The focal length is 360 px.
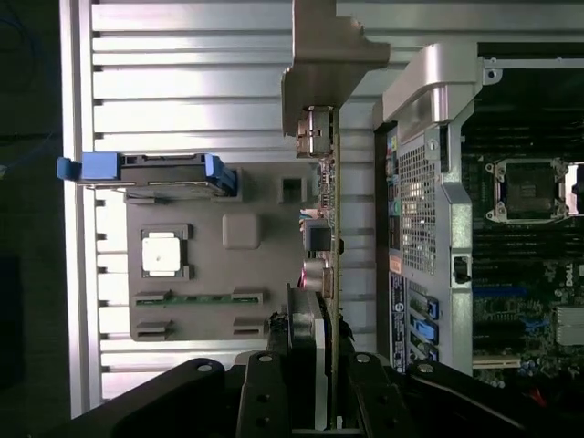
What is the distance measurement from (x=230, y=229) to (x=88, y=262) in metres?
0.247

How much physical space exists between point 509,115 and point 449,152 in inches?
7.86

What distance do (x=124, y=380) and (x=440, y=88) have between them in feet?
1.506

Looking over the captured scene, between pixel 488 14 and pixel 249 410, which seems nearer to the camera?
pixel 249 410

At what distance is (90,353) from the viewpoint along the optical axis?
430 mm

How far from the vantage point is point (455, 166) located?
27.8cm

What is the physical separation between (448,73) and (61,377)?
64.16 inches

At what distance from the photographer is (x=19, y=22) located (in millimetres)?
1365

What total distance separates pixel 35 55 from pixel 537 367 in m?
1.783

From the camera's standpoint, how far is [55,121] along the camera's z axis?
135.9 cm

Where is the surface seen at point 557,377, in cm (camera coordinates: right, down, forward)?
(31.0, 18.0, 41.4)

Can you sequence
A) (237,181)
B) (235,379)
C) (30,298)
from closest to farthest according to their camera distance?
(235,379), (237,181), (30,298)

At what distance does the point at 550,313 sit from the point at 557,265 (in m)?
0.057

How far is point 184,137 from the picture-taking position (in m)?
0.428

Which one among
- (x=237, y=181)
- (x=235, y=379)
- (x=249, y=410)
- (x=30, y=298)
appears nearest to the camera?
(x=249, y=410)

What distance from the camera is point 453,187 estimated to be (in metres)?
0.274

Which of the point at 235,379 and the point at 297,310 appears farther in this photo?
the point at 297,310

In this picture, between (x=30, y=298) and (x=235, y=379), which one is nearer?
(x=235, y=379)

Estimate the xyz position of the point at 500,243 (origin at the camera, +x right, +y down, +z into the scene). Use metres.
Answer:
(0.244, 0.023, 0.416)

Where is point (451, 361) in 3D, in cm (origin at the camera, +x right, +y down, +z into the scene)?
(12.0, 10.4, 26.7)

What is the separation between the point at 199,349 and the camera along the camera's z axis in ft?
1.414

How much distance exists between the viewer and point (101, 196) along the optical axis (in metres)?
0.428

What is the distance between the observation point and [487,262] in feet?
1.364
